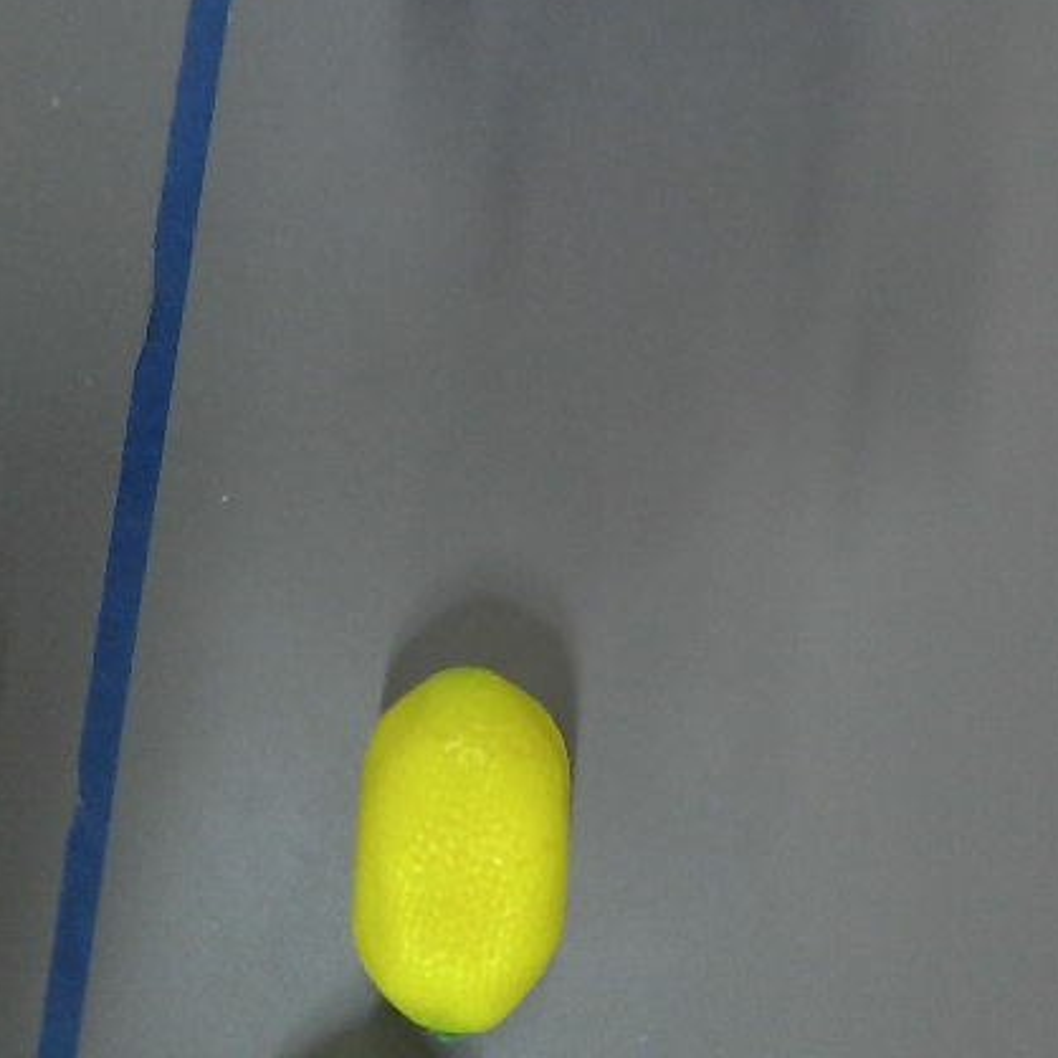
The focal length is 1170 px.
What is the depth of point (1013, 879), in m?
0.321
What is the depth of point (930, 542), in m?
0.317
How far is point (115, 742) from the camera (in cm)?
30.1
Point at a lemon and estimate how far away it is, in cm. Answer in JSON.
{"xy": [466, 768], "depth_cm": 27.1}
